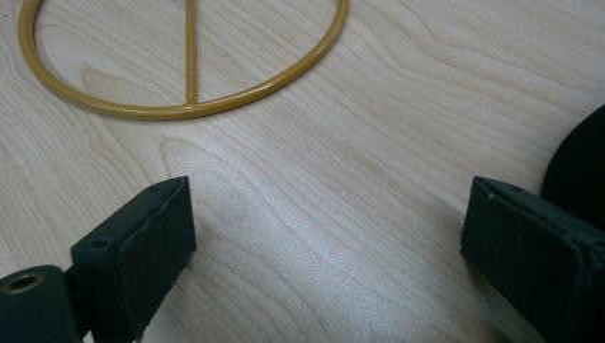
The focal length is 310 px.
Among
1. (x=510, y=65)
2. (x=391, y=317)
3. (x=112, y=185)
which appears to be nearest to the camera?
(x=391, y=317)

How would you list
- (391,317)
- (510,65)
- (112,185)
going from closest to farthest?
1. (391,317)
2. (112,185)
3. (510,65)

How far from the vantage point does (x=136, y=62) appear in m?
0.14

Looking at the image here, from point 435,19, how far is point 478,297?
127 mm

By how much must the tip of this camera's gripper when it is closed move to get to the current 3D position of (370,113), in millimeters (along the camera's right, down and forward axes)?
(18, -29, 11)

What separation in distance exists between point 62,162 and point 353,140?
10.8 centimetres

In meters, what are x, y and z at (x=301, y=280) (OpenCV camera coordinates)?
(0.000, 0.033, 0.094)

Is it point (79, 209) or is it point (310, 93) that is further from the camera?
point (310, 93)

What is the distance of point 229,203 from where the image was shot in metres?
0.11

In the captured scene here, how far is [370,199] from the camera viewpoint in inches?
4.19

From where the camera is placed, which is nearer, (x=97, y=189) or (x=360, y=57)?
(x=97, y=189)

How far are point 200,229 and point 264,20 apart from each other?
10.6 centimetres

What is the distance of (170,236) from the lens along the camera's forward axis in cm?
7.4

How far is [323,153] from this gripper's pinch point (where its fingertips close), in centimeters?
1.3

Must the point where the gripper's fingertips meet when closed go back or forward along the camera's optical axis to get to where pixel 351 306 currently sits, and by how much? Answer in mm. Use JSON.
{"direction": "back", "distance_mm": 22}

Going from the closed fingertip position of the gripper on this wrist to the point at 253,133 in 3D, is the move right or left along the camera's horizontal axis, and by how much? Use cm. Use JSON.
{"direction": "left", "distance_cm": 2.8}

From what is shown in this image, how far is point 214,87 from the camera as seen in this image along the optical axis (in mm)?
131

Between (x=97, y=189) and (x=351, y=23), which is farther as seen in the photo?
(x=351, y=23)

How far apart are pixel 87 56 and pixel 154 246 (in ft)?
0.39

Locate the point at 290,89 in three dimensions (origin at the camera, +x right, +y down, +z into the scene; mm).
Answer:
(-5, -34, 130)

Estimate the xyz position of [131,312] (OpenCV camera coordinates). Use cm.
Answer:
(-3.3, 2.7, 6.0)

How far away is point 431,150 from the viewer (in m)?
0.12

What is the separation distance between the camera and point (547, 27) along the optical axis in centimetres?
14.7

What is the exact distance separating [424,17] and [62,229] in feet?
0.57

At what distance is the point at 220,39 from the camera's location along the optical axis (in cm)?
14.5

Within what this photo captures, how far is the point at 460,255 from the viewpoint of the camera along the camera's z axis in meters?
0.10

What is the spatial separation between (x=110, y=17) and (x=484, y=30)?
0.18 meters
